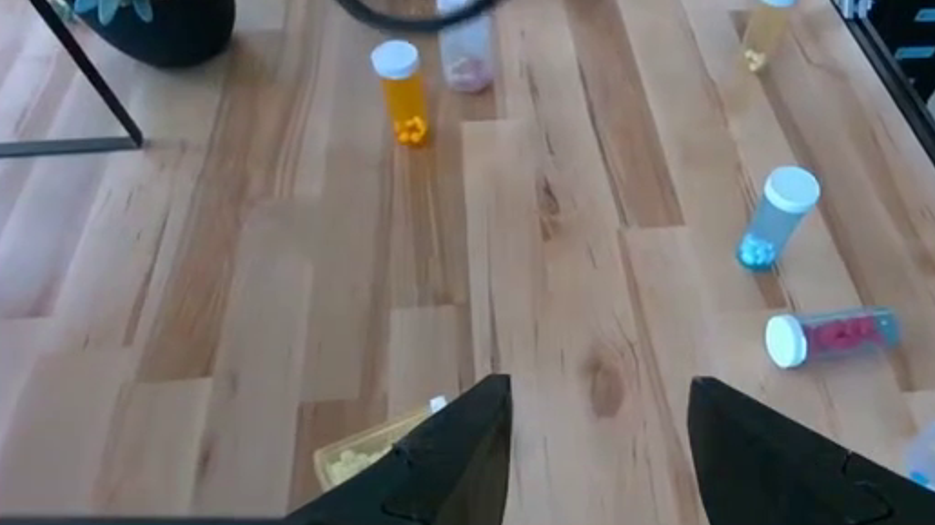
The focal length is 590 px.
> To shift the view from the yellowish bottle seen at column 757, row 42 toward the orange white-capped medicine bottle seen at column 394, row 55, should the camera pan left or right?
left
> Which side of the orange white-capped medicine bottle seen at column 394, row 55 is the yellowish bottle seen at column 757, row 42 not on, right or left?
left
